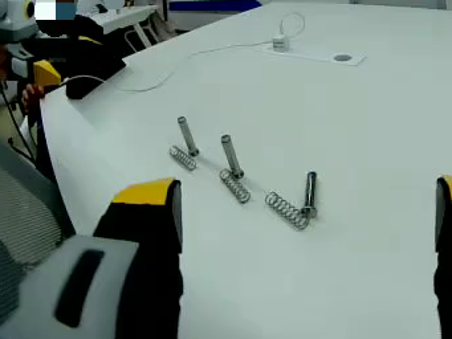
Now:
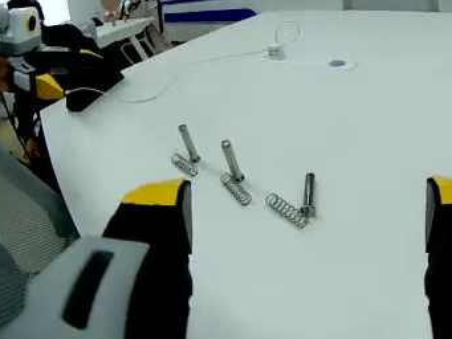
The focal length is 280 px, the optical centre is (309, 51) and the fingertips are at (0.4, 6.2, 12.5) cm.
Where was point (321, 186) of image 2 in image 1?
[322, 185]
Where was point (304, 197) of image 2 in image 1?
[305, 198]
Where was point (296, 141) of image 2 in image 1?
[299, 136]
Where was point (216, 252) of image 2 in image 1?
[215, 250]
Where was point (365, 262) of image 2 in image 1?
[366, 265]
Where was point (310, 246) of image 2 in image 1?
[312, 247]
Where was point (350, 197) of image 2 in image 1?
[352, 197]
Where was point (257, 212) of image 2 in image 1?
[257, 210]
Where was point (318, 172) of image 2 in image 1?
[320, 171]
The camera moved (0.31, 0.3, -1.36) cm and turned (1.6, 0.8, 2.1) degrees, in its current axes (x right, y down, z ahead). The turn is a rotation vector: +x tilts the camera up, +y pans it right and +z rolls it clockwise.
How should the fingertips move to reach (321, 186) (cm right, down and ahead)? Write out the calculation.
Match in image 1: (322, 185)
Lens distortion: too large to triangulate
Depth ≈ 29.3 cm
Right of the camera ≈ 1.3 cm
Down from the camera ≈ 15.4 cm
From the fingertips = (right, down, depth) - fingertips = (1.3, 15.4, 29.3) - (0.4, 6.2, 12.5) = (0.9, 9.2, 16.8) cm
Is that point where the fingertips would close? no
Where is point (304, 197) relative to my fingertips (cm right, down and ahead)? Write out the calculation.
Match in image 1: (305, 198)
Lens distortion: large, but it has little effect on this depth
With the camera's turn undone = (305, 198) rotated by (-1.6, -0.8, -2.1) degrees = (307, 208)
Shift in y = 208 - 197 = 11 px
Pixels from centre = 208 - 51 = 157 px
Depth = (focal length × move down - pixels from centre × move ahead) / shift = (280 × 0.3 - 157 × (-1.36)) / 11 = (84 - (-213.52)) / 11 = 297.52 / 11 = 27.0 cm
Right of the camera ≈ -0.6 cm
Down from the camera ≈ 15.7 cm
From the fingertips = (right, down, depth) - fingertips = (-0.6, 15.7, 27.0) - (0.4, 6.2, 12.5) = (-1.0, 9.5, 14.5) cm
Is that point where the fingertips would close? no
